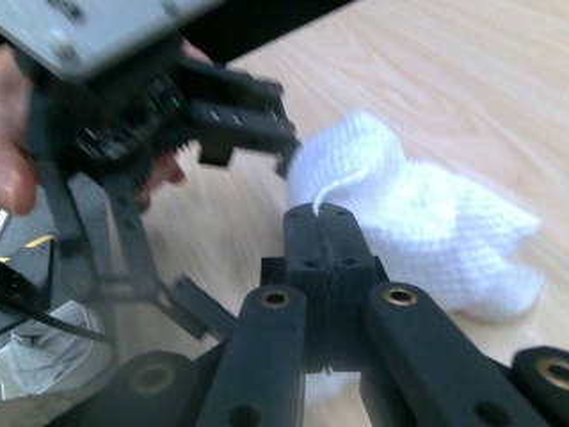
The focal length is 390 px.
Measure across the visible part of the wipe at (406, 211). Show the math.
Real size ≈ 12.8 cm
Endpoints: (300, 146), (538, 293)
Apparent size = √((538 − 300)² + (293 − 146)²) = 280 px
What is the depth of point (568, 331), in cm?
16.2
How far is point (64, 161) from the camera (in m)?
0.148
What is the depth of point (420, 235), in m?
0.137
